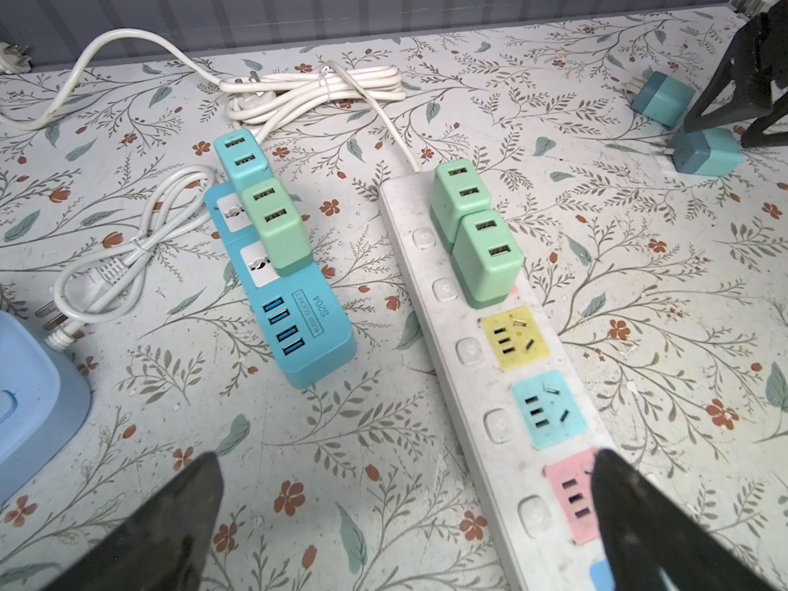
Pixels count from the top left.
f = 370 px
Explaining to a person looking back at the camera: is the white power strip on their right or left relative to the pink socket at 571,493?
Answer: Right.
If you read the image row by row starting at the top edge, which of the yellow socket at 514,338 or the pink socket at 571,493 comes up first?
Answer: The yellow socket.
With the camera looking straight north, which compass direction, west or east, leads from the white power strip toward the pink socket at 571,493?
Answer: East.
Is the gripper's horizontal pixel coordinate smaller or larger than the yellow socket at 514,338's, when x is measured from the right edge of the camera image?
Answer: Larger.
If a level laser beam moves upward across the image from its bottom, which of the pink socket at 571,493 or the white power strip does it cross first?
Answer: The pink socket.
